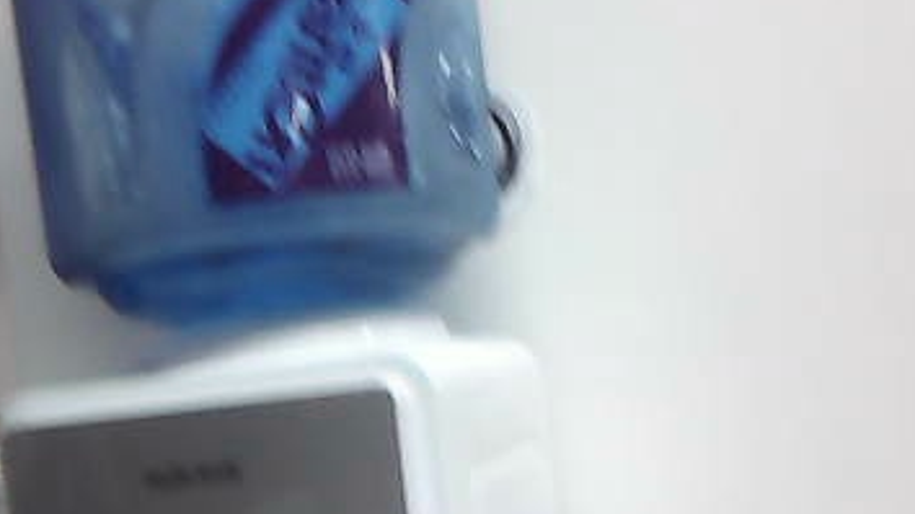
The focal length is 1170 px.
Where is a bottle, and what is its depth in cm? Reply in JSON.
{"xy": [257, 94], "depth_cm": 61.6}
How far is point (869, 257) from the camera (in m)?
0.720
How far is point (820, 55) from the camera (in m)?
0.722
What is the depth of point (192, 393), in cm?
59.3
